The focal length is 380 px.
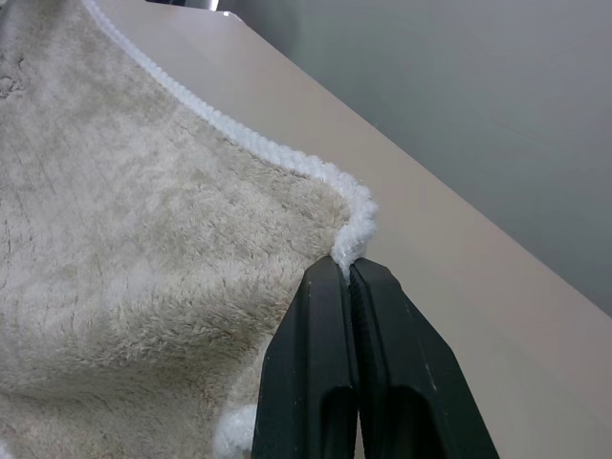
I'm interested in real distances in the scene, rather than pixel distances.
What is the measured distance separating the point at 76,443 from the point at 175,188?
87 mm

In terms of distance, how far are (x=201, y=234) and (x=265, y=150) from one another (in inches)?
1.31

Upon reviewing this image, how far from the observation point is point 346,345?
0.216 feet

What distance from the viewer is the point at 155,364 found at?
0.351ft

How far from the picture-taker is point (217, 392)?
101 mm

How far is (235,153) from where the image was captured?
125mm

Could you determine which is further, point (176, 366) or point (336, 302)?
point (176, 366)

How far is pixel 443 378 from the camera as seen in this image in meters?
0.062

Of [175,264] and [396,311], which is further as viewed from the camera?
[175,264]

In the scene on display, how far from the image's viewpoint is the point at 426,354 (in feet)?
0.213

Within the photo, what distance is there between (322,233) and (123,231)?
82 millimetres

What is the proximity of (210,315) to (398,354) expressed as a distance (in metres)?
0.053

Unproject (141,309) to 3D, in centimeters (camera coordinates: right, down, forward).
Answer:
(-4.6, 2.3, 10.9)

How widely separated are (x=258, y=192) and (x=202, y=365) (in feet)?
0.171

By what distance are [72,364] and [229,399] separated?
57mm

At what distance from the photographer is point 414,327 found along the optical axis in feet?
0.226

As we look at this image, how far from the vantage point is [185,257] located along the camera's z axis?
4.52 inches

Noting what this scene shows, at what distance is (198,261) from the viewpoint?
4.39 inches

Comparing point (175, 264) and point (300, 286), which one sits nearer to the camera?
point (300, 286)

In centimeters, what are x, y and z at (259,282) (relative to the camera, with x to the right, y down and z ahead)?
(-1.1, 1.3, 9.8)

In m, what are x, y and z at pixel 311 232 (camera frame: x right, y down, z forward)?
(0.003, 0.000, 0.100)
